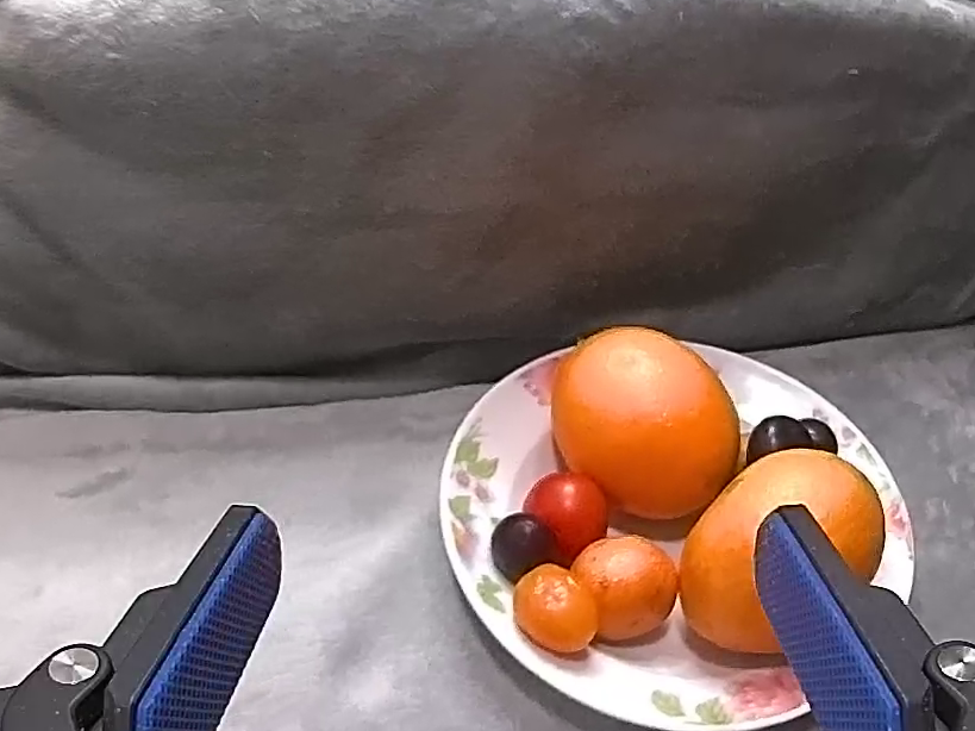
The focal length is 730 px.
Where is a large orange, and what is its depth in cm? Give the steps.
Location: (641, 417)
Edge pixels: (594, 480), (698, 356)
Apparent size = √((698 − 594)² + (480 − 356)²) = 162 px
True size ≈ 5.9 cm
Distance = focal length × true size ÷ apparent size = 730 × 5.9 ÷ 162 = 26.6 cm
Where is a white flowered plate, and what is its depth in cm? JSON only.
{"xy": [667, 680], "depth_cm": 20.9}
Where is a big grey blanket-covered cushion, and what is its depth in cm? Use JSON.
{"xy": [402, 142], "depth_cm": 25.5}
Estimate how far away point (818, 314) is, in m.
0.373
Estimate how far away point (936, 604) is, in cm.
24.9
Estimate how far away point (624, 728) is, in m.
0.210
